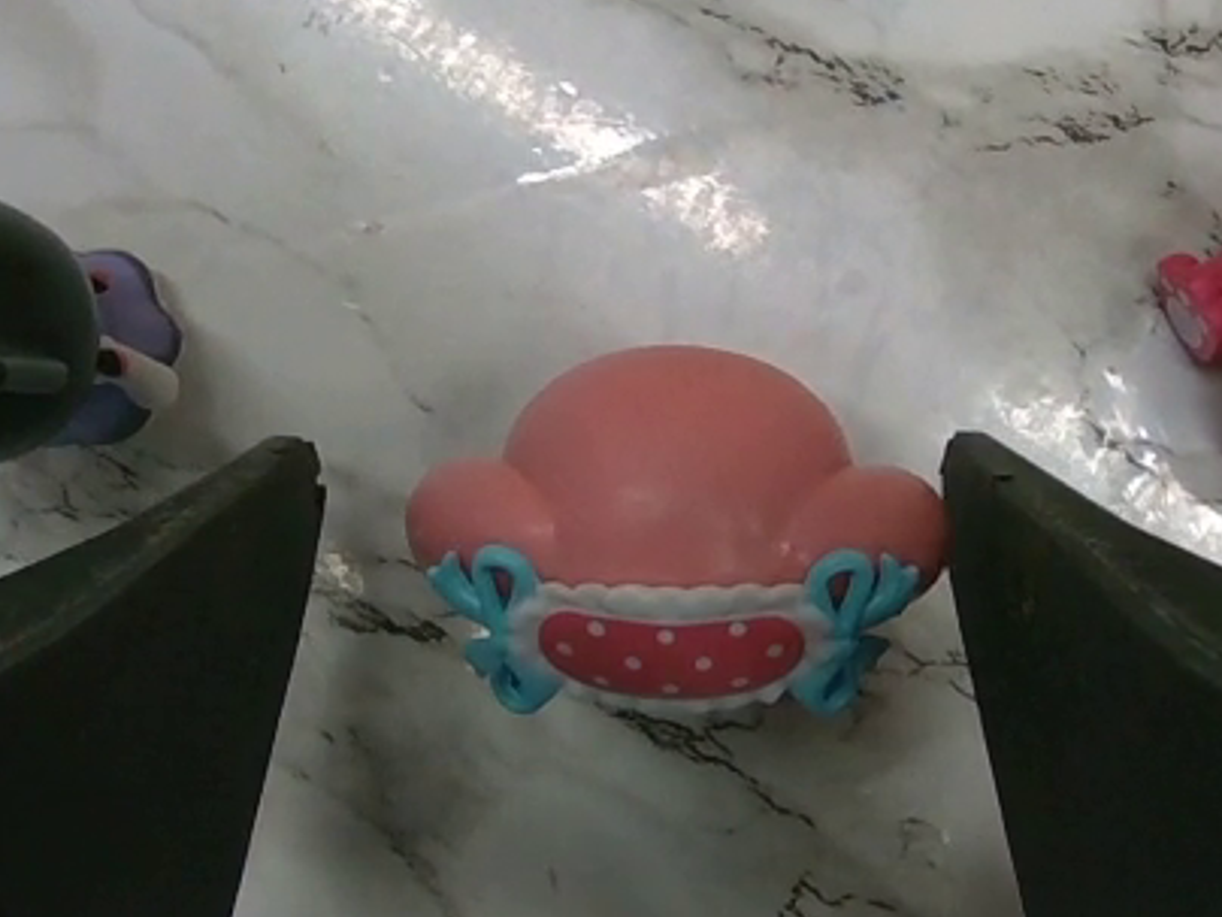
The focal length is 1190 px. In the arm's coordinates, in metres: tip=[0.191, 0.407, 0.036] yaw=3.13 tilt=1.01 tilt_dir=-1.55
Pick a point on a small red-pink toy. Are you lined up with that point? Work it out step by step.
Small red-pink toy: pixel (676, 540)
Going straight down, the gripper lands at: (625, 469)
Gap right in the image ≈ 0.008 m
Gap up in the image ≈ -0.007 m
Image right, in the arm's axes = (cos(yaw), sin(yaw)) = (cos(3.13), sin(3.13)) = (-1.000, 0.012)
Image up, in the arm's axes = (-sin(yaw), cos(yaw)) = (-0.012, -1.000)
Move = gap right × image right + gap up × image up = 0.008 × (-1.000, 0.012) + (-0.007) × (-0.012, -1.000) = (-0.008, 0.007) m
Goal = tip + move = (0.191, 0.407) + (-0.008, 0.007) = (0.183, 0.414) m
Length of the move = √((-0.008)² + 0.007²) = 0.011 m
Lined up (within 0.02 m)? 0.011 < 0.02, so yes
